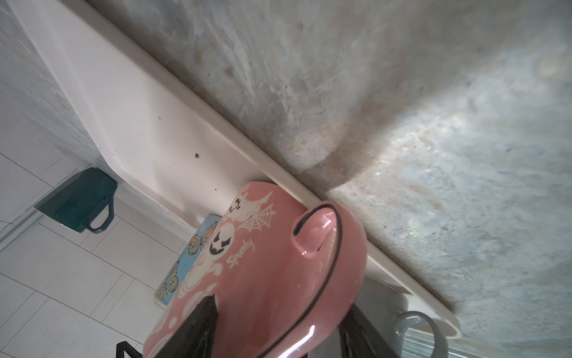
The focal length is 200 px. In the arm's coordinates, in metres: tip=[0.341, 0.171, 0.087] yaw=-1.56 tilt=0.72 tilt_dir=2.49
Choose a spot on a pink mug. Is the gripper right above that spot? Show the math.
Pink mug: at (263, 263)
Going straight down, the gripper lands at: (326, 188)
Gap right in the picture ≈ -0.013 m
Gap up in the picture ≈ 0.006 m (as if seen from straight overhead; perspective puts the point's pixel below the landing spot)
Picture right, in the arm's axes = (cos(yaw), sin(yaw)) = (cos(-1.56), sin(-1.56)) = (0.011, -1.000)
Picture up, in the arm's axes = (-sin(yaw), cos(yaw)) = (1.000, 0.011)
Move = gap right × picture right + gap up × picture up = -0.013 × (0.011, -1.000) + 0.006 × (1.000, 0.011) = (0.006, 0.013) m
Target = tip + move = (0.341, 0.171) + (0.006, 0.013) = (0.347, 0.184) m
Distance to move = √(0.006² + 0.013²) = 0.014 m
Lined up (within 0.02 m)? 0.014 < 0.02, so yes
